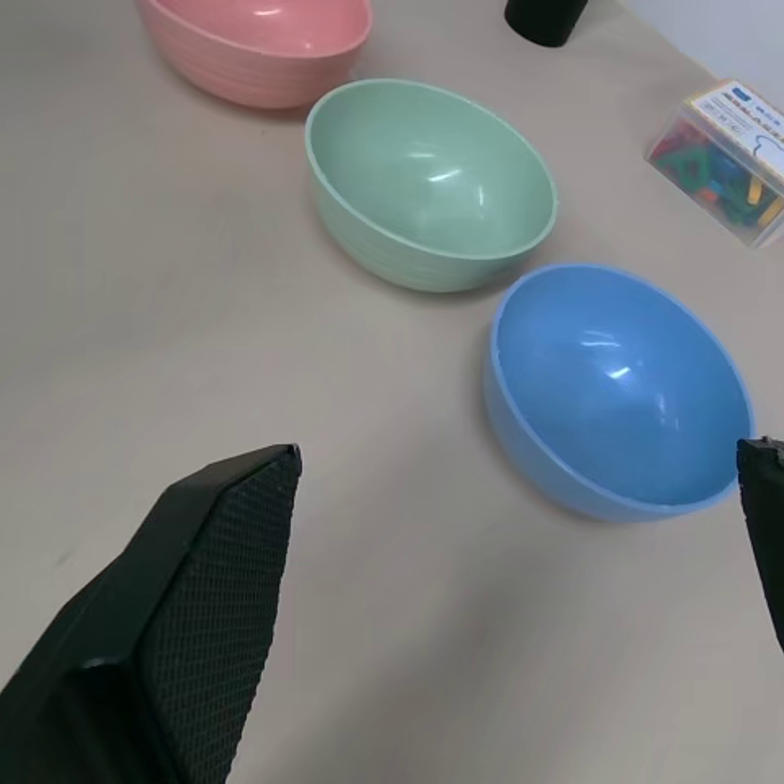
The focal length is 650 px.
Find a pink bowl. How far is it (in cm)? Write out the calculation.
Pixel: (258, 53)
Edges: (164, 54), (356, 54)
Apparent size = 356 - 164 = 192 px
True size ≈ 10.3 cm
Depth = focal length * true size / apparent size = 650 * 10.3 / 192 = 34.9 cm
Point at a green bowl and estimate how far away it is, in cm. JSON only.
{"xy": [432, 191], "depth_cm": 38.0}
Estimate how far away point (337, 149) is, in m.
0.34
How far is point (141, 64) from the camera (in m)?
0.37
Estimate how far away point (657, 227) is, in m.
0.47
